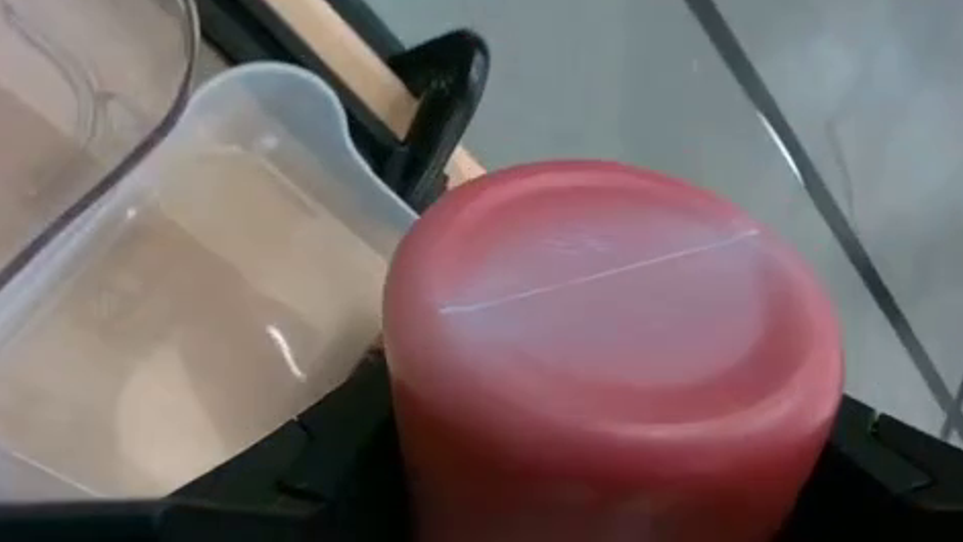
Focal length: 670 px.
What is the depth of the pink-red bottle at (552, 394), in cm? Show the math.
Actual span ≈ 4.3 cm
Endpoints: (395, 394), (839, 394)
Apparent span = 839 - 395 = 444 px
Distance = focal length × actual span / apparent span = 670 × 4.3 / 444 = 6.5 cm
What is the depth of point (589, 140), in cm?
137.6
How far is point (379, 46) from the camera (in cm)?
27.0
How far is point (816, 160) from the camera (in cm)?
184.6
